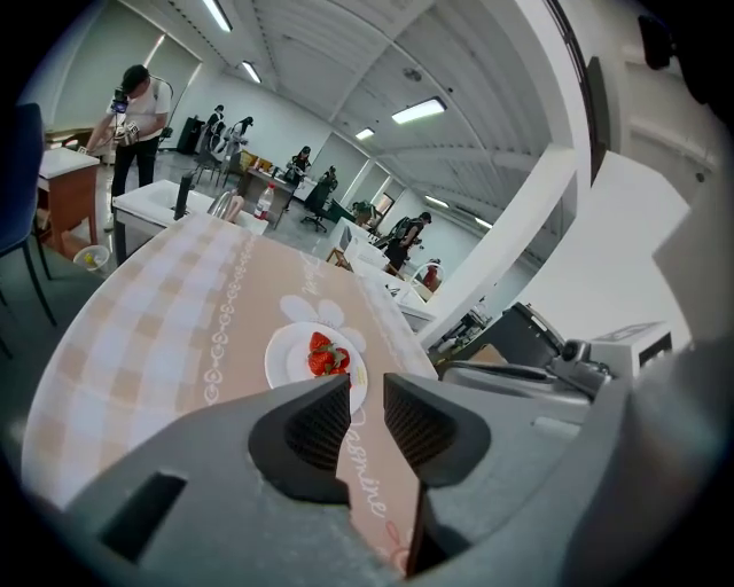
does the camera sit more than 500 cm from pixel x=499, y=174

No

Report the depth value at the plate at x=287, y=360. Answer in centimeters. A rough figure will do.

21 cm

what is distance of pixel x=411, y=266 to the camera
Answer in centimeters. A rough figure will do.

500 cm

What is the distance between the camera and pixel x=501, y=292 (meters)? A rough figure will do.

3.44 m

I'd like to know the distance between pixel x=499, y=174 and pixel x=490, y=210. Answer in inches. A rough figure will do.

59 in

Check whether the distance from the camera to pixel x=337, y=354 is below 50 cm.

Yes

